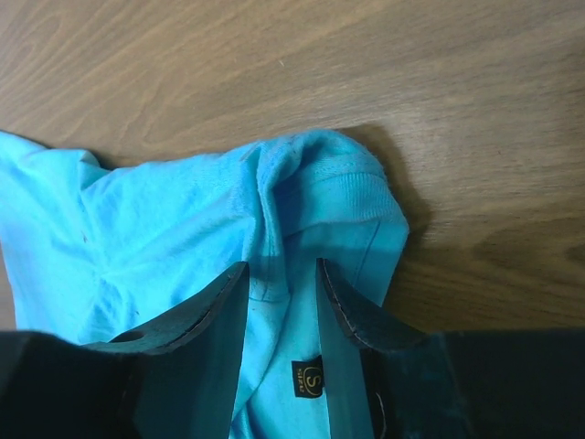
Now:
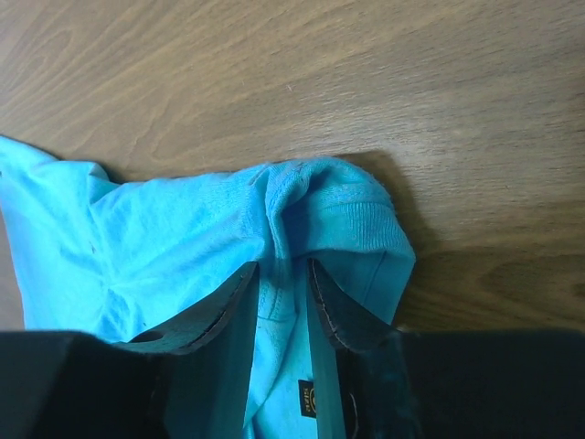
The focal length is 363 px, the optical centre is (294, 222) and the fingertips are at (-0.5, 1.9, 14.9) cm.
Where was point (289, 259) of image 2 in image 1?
[282, 236]
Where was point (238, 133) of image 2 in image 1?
[230, 113]
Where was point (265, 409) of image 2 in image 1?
[259, 393]
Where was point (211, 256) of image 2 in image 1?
[204, 238]
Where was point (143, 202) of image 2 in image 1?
[135, 186]
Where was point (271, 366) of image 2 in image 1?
[265, 348]
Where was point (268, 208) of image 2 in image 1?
[260, 183]
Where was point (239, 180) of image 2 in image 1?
[232, 159]
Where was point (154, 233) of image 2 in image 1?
[146, 218]
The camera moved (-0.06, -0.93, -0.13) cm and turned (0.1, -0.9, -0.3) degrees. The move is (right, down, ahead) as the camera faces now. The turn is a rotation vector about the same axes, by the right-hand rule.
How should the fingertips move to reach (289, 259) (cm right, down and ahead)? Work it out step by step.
Match in image 1: (282, 236)
Lens distortion: small
Without the rotation = (282, 236) rotated by (-0.1, 0.9, 0.3) degrees = (288, 237)
Parallax in y = 237 - 259 = -22 px
Pixels from centre = 237 - 222 = 15 px
Depth = (focal length * move down - pixels from centre * move ahead) / parallax = (363 * (-0.93) - 15 * (-0.13)) / (-22) = (-337.59 - (-1.95)) / (-22) = -335.64 / (-22) = 15.3 cm
Right of the camera = (x - centre x) * depth / focal length = (289 - 294) * 15.3 / 363 = -0.2 cm
Down from the camera = (y - centre y) * depth / focal length = (259 - 222) * 15.3 / 363 = 1.6 cm
Offset = (right, down, depth) - fingertips = (-0.2, 1.6, 15.3) - (-0.5, 1.9, 14.9) = (0.3, -0.3, 0.4) cm
Would closing now pinch that exact spot? maybe
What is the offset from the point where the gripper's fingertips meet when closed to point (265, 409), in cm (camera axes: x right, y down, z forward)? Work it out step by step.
Match in image 1: (259, 393)
Lens distortion: small
Without the rotation = (259, 393) rotated by (-0.1, 0.9, 0.3) degrees = (264, 393)
Parallax in y = 393 - 409 = -16 px
Pixels from centre = 393 - 222 = 171 px
Depth = (focal length * move down - pixels from centre * move ahead) / parallax = (363 * (-0.93) - 171 * (-0.13)) / (-16) = (-337.59 - (-22.23)) / (-16) = -315.36 / (-16) = 19.7 cm
Right of the camera = (x - centre x) * depth / focal length = (265 - 294) * 19.7 / 363 = -1.6 cm
Down from the camera = (y - centre y) * depth / focal length = (409 - 222) * 19.7 / 363 = 10.1 cm
Offset = (right, down, depth) - fingertips = (-1.6, 10.1, 19.7) - (-0.5, 1.9, 14.9) = (-1.1, 8.2, 4.8) cm
Would closing now pinch that exact spot? no
